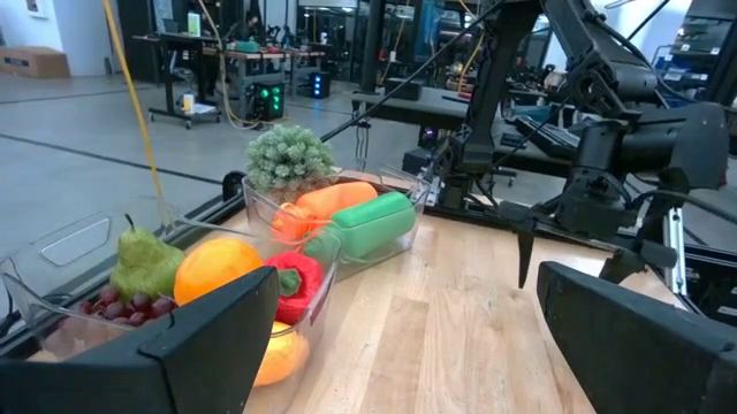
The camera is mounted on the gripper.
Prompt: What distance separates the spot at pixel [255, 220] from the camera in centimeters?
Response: 58.6 cm, roughly.

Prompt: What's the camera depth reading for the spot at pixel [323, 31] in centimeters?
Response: Roughly 512.8 cm.

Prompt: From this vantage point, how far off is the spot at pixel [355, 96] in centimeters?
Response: The camera is 117.6 cm from the spot at pixel [355, 96].

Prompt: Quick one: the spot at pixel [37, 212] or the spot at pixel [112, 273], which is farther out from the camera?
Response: I'd go with the spot at pixel [37, 212].

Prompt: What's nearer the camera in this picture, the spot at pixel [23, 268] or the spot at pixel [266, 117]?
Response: The nearer one is the spot at pixel [23, 268].

